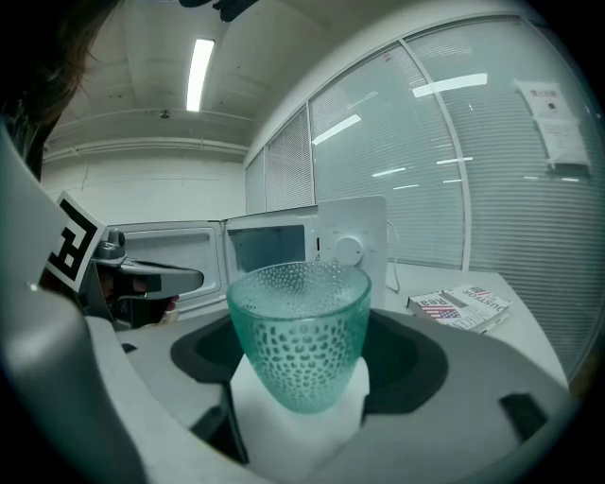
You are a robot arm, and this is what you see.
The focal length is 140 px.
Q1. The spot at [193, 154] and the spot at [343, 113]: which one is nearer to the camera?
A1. the spot at [343, 113]

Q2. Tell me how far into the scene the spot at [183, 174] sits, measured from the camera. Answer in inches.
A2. around 90.9 inches

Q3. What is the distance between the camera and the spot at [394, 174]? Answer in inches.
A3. around 28.0 inches

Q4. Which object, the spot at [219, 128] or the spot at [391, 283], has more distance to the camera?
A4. the spot at [219, 128]

